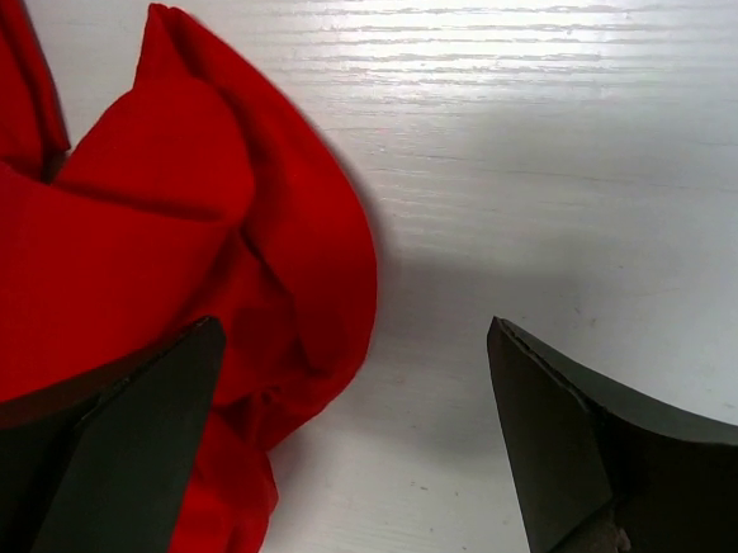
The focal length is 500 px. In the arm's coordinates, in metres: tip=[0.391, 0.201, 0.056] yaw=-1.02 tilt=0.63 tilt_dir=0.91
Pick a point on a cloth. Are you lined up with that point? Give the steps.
Cloth: at (202, 203)
Going straight down, the gripper lands at: (379, 297)
Gap right in the image ~ -0.050 m
Gap up in the image ~ 0.035 m
Image right, in the arm's axes = (cos(yaw), sin(yaw)) = (cos(-1.02), sin(-1.02)) = (0.523, -0.852)
Image up, in the arm's axes = (-sin(yaw), cos(yaw)) = (0.852, 0.523)
Move = gap right * image right + gap up * image up = -0.050 * (0.523, -0.852) + 0.035 * (0.852, 0.523) = (0.004, 0.061) m
Target = tip + move = (0.391, 0.201) + (0.004, 0.061) = (0.395, 0.262) m
Length of the move = sqrt(0.004**2 + 0.061**2) = 0.061 m
Lined up (within 0.02 m)? 0.061 >= 0.02, so no
